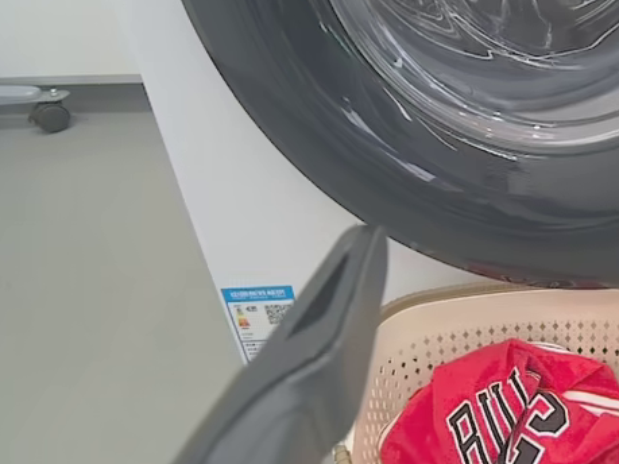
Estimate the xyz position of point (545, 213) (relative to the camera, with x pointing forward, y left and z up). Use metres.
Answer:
(0.423, -0.149, 0.008)

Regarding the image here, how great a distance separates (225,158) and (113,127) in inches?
30.79

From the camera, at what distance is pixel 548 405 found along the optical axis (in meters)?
0.494

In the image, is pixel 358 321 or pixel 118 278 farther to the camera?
pixel 118 278

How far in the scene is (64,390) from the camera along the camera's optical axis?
787 millimetres

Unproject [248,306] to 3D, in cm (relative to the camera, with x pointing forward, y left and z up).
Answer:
(65.3, 4.9, -6.5)

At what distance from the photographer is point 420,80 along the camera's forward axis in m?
0.476

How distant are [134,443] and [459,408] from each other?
1.084 feet

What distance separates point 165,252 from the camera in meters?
0.950

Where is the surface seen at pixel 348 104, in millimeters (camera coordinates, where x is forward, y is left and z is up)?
(479, -25, 87)

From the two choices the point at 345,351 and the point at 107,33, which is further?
the point at 107,33

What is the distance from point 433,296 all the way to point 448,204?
0.141 metres

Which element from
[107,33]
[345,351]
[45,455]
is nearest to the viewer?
[345,351]

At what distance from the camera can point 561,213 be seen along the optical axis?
41.8 cm

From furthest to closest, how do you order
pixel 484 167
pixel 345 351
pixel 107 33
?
pixel 107 33 > pixel 484 167 > pixel 345 351

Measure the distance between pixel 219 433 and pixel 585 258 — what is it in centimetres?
37.1

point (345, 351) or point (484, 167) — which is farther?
point (484, 167)

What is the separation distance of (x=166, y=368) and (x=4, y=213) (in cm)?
45.3

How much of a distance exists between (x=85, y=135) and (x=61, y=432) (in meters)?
0.650

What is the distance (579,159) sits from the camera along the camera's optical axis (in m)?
0.405

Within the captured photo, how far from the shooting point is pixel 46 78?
4.275 ft

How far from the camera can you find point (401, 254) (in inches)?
22.97

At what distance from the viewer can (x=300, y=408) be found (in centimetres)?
8.9
